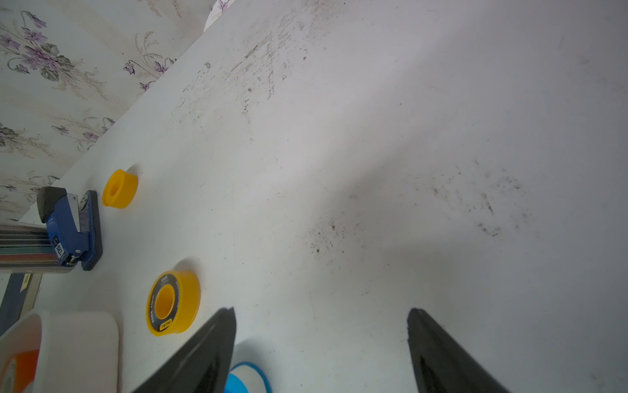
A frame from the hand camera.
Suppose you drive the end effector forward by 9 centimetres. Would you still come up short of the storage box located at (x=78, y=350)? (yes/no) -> no
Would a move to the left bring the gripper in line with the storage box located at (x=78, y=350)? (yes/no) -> yes
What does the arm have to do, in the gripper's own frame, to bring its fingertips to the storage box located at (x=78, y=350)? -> 23.5 centimetres to the left, 13.5 centimetres down and 6.5 centimetres forward
